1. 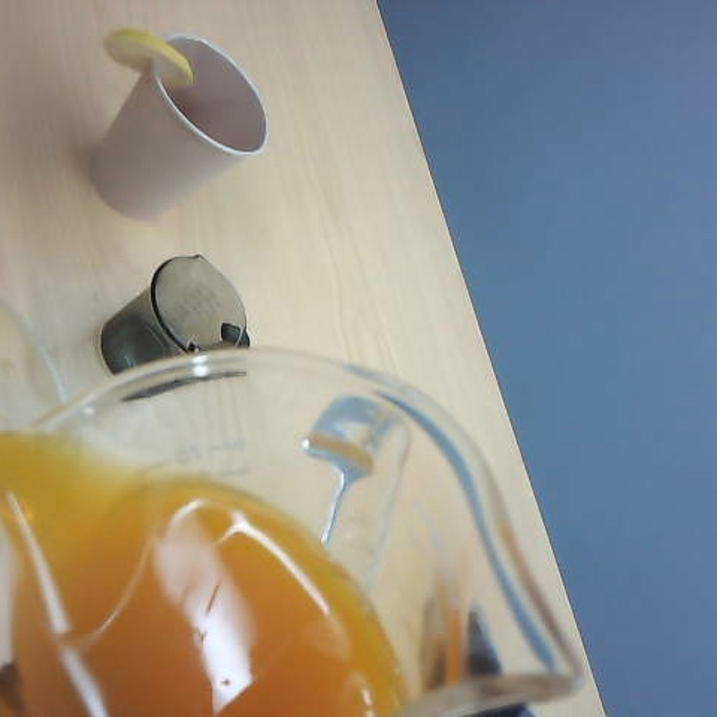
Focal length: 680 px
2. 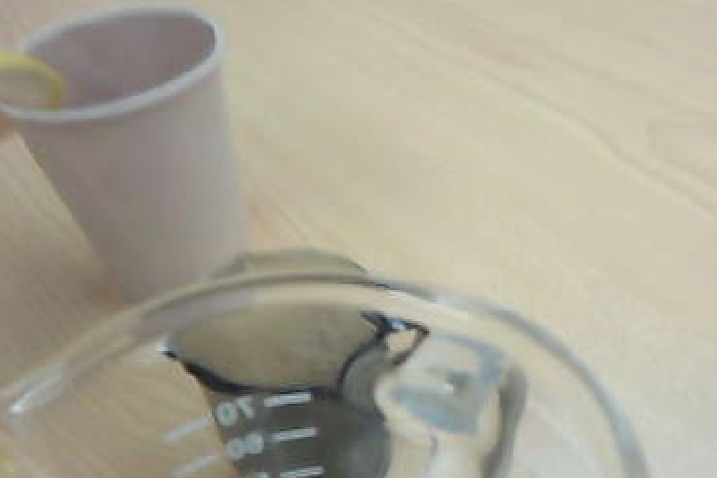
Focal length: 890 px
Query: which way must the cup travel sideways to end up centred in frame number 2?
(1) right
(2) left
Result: (1)
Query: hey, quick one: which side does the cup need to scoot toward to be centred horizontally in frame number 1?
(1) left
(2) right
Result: (2)
